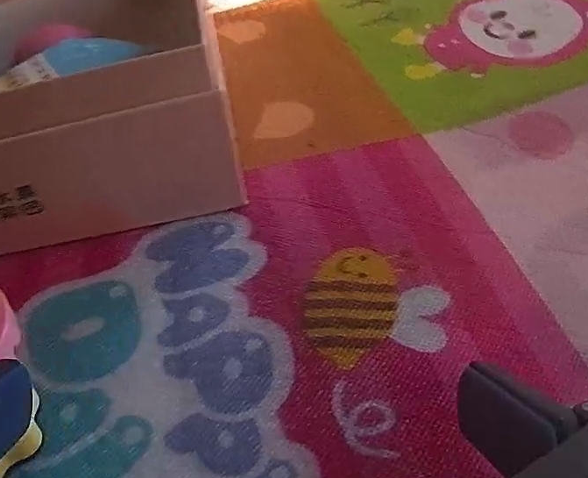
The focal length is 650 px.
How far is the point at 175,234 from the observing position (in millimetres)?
234

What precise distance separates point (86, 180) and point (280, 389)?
4.06 inches

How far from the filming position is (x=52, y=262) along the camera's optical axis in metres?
0.230

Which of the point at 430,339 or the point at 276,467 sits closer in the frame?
the point at 276,467

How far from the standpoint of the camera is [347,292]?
20.3 centimetres

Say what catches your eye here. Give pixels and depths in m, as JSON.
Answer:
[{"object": "box", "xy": [24, 180], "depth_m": 0.216}]

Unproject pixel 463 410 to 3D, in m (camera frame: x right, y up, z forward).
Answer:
(0.035, -0.035, 0.127)

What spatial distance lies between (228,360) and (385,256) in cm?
6.3

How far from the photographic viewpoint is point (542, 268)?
197 millimetres

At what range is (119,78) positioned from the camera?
203 millimetres

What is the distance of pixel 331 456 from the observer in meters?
0.158

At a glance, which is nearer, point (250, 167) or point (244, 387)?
point (244, 387)

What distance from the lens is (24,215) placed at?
22.5cm

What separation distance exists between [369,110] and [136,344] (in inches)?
5.97

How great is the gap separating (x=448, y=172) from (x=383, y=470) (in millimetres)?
127

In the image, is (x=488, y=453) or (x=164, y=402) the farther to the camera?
(x=164, y=402)

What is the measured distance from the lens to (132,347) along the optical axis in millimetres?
194

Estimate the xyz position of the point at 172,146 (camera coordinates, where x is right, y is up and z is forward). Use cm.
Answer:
(-4.2, 3.2, 22.0)
